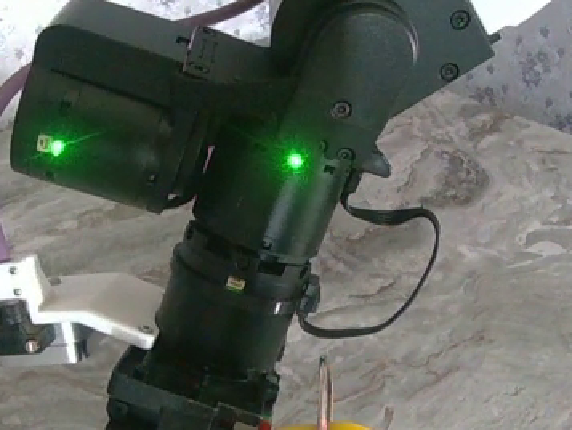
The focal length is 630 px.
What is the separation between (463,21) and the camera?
202mm

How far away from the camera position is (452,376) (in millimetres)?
405

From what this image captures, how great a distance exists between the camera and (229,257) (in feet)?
0.793

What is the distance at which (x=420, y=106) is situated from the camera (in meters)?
0.751

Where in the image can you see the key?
(322, 400)

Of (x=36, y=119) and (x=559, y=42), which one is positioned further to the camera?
(x=559, y=42)

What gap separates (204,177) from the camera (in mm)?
242

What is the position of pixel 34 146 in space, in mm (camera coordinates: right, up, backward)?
(-90, 24, -227)

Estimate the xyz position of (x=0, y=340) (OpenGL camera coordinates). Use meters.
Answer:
(-0.120, -0.053, -0.266)

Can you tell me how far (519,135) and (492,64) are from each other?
0.176 m

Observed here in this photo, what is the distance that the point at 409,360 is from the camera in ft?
1.365

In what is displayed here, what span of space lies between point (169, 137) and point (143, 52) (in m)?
0.030

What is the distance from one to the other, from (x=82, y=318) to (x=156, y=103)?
0.095m

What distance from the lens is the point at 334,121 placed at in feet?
0.691

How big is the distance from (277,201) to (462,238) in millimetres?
341

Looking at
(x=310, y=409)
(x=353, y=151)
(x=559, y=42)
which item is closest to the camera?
(x=353, y=151)

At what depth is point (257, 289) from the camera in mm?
244

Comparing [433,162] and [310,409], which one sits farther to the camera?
[433,162]
